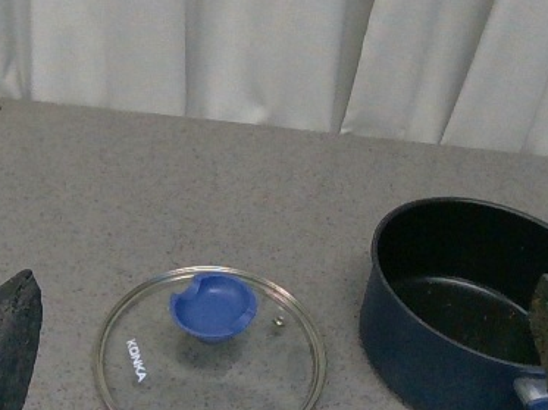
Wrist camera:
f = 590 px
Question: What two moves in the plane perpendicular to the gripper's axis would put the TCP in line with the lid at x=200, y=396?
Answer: 2.8 cm left; 26.2 cm down

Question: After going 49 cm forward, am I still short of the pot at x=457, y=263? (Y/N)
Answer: N

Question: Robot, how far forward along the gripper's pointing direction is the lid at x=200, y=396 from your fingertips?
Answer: 20.0 cm

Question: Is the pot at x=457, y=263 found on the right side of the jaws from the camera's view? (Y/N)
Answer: Y

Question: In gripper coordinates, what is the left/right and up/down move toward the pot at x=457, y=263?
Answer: 18.9 cm right; 24.3 cm down

